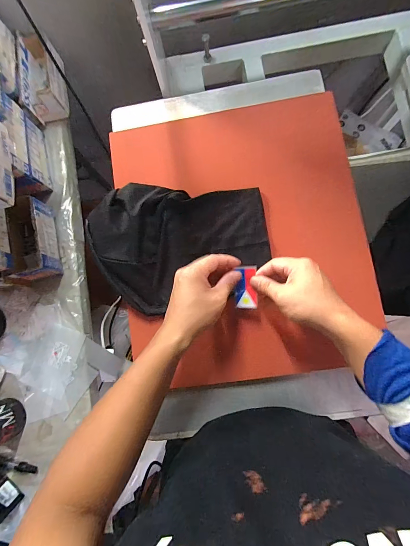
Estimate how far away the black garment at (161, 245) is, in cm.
45.2
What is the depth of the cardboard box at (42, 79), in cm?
63.9
